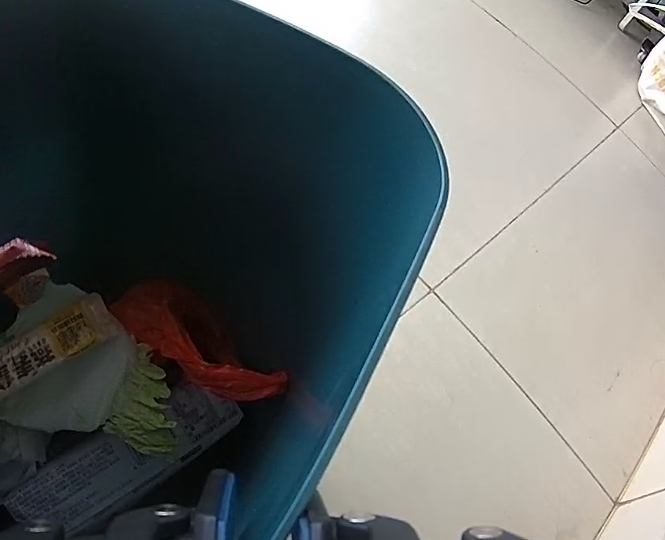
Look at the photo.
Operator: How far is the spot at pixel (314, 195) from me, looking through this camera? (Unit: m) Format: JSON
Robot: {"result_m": 0.249}
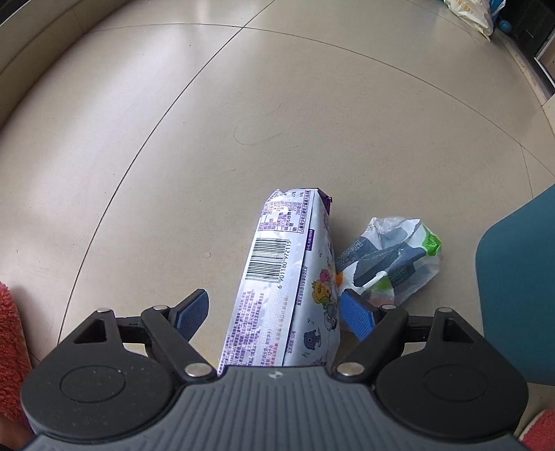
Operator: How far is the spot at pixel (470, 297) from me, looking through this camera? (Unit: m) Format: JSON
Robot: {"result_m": 0.221}
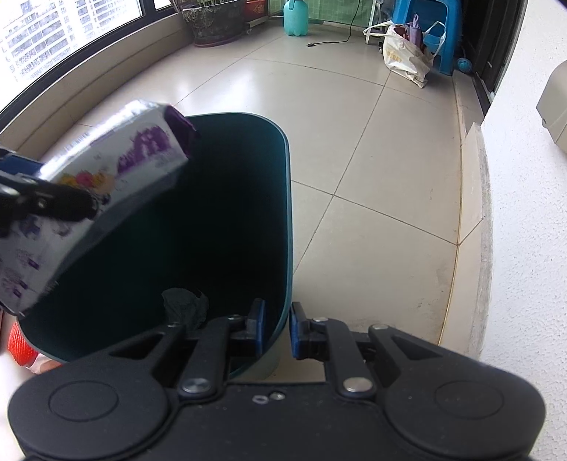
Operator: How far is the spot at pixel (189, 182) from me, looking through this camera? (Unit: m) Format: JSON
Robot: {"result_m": 0.266}
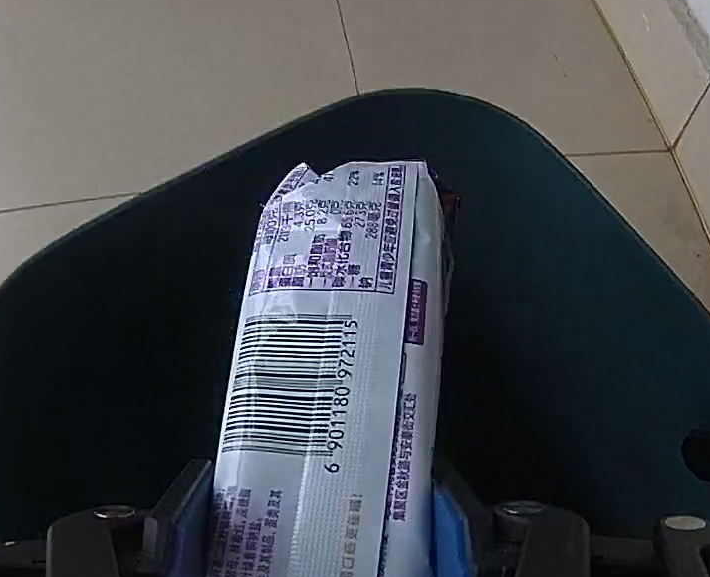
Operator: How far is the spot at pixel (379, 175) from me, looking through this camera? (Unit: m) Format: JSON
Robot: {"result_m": 0.159}
